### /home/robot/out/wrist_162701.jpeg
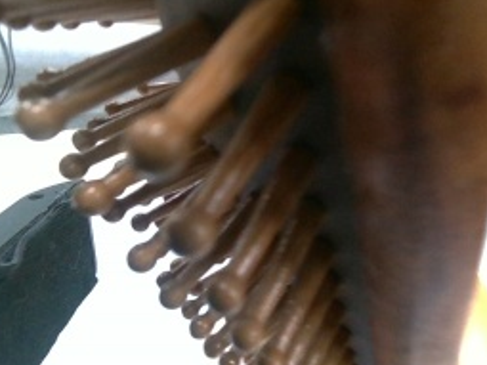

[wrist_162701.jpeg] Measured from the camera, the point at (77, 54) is 141 centimetres away.
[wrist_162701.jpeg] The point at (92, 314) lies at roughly 20 centimetres from the camera.
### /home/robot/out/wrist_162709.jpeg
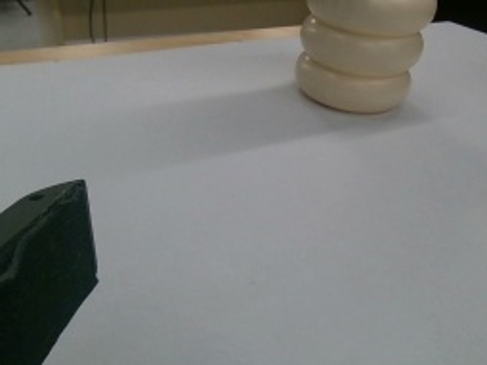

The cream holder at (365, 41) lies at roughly 32 centimetres from the camera.
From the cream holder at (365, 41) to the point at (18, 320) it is 31 centimetres.
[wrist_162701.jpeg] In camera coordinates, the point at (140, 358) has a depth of 19 centimetres.
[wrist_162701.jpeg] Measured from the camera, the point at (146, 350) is 19 centimetres away.
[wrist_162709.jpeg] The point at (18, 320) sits 6 centimetres from the camera.
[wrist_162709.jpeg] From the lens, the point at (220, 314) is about 18 centimetres away.
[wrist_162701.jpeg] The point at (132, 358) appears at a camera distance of 19 centimetres.
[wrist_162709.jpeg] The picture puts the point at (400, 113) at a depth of 36 centimetres.
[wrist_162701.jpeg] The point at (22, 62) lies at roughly 132 centimetres from the camera.
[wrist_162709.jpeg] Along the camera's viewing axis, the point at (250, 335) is 17 centimetres out.
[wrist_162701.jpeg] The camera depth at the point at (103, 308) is 21 centimetres.
